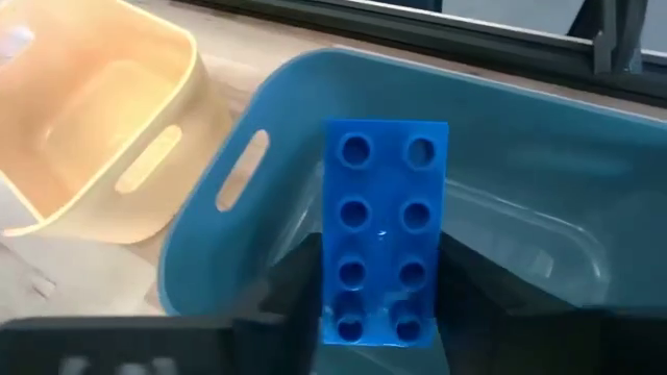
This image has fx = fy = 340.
vertical end effector jog to the blue brick at [386, 155] in wrist frame ... up 33 mm
the teal bin at [557, 203] side-to-side offset relative to the gripper ... right 106 mm
the teal bin at [557, 203] ahead of fingertips along the gripper's axis ... 68 mm
the orange bin at [117, 123] sideways distance from gripper ... left 207 mm
forward reach from fingertips to the orange bin at [117, 123] ... 202 mm
